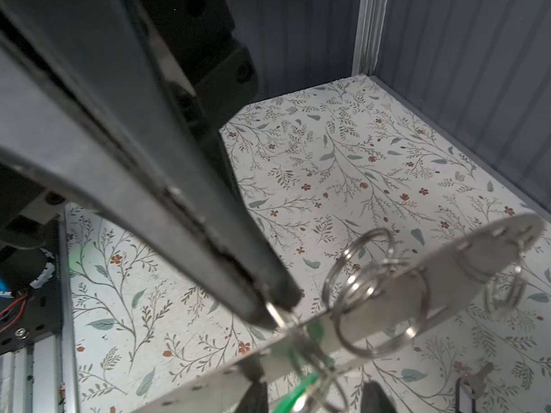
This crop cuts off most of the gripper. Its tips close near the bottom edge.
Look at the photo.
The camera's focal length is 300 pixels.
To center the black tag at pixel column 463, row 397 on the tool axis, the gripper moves 172 millimeters right and 236 millimeters down.
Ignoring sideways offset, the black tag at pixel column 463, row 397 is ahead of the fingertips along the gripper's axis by 165 millimeters.
